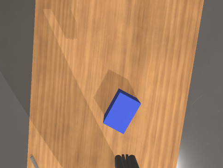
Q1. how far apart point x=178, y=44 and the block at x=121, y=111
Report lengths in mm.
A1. 127 mm

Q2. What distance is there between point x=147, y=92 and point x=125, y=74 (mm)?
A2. 42 mm

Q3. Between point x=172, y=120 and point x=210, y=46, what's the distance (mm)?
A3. 119 mm

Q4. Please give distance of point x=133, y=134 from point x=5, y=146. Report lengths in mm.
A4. 211 mm

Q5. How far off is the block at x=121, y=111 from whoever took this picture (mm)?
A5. 230 mm

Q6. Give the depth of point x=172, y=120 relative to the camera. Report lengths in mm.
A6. 270 mm

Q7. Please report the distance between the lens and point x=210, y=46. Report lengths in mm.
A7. 258 mm

